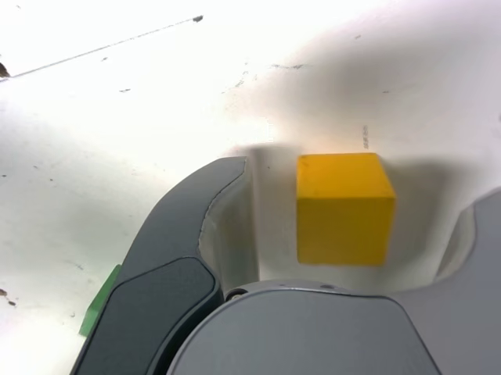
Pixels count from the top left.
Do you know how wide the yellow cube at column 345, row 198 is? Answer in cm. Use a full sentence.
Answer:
The physical width of the yellow cube at column 345, row 198 comes out to 3.9 centimeters.
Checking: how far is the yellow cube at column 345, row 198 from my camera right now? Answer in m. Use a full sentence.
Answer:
The z-distance from the camera to the yellow cube at column 345, row 198 is 0.124 meters.
